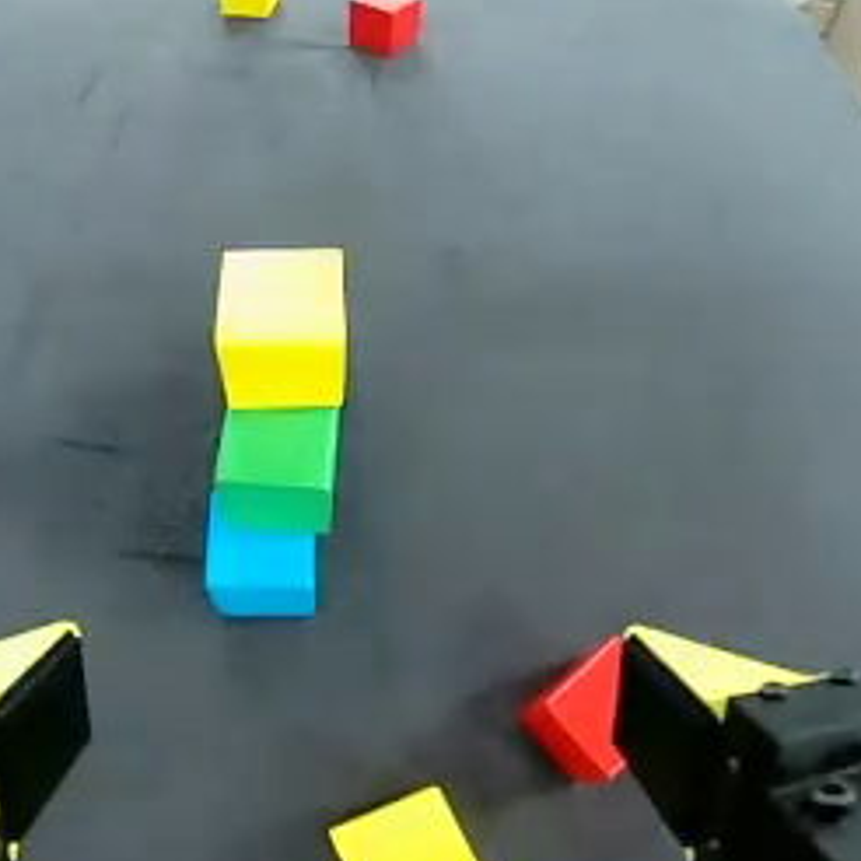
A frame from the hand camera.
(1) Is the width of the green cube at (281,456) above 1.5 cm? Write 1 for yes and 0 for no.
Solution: 1
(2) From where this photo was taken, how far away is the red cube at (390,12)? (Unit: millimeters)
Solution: 374 mm
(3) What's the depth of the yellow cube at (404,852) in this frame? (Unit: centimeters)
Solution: 15.9 cm
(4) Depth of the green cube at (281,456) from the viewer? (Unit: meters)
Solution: 0.189 m
